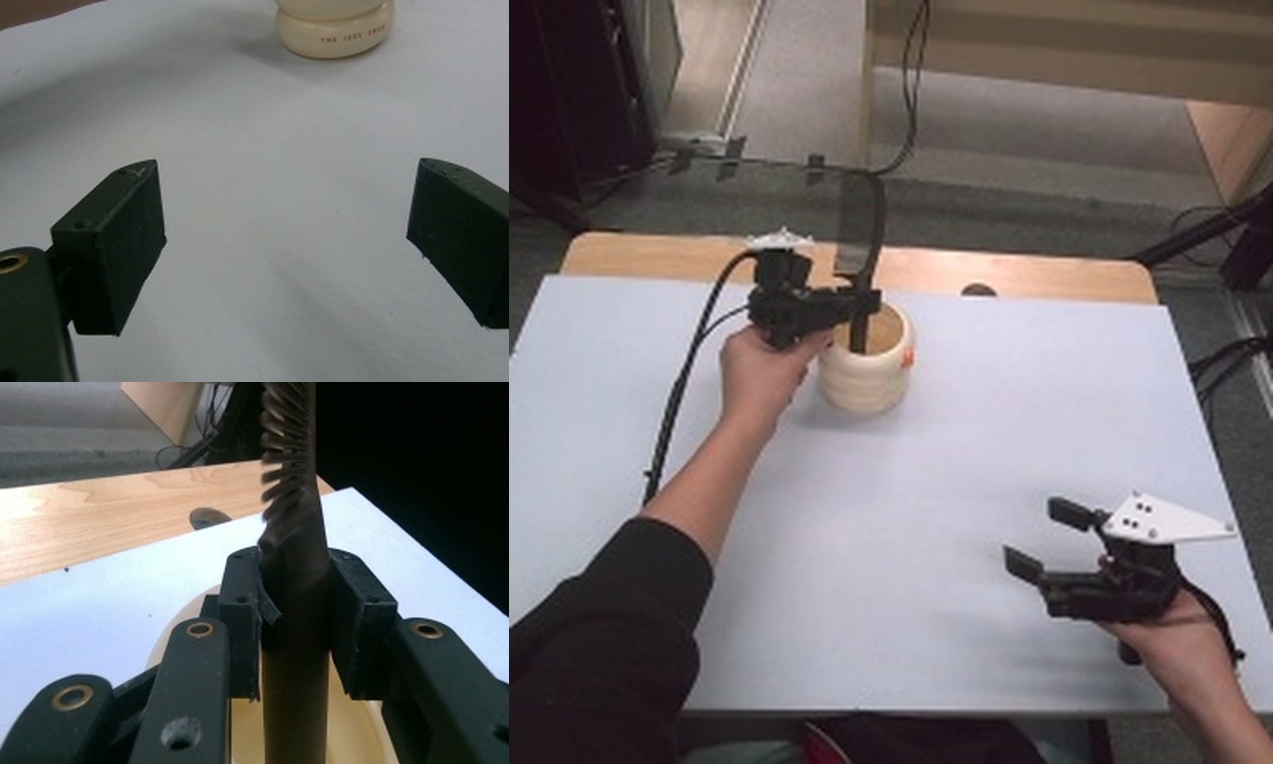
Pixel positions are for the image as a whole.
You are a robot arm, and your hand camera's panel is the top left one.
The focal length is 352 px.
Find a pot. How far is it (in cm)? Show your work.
Location: (334, 24)
Edge pixels: (277, 27), (390, 27)
Apparent size = 390 - 277 = 113 px
Actual size ≈ 9.3 cm
Depth = focal length · actual size / apparent size = 352 · 9.3 / 113 = 29.0 cm
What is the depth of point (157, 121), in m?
0.273
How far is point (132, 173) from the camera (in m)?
0.094
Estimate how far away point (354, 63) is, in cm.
28.7
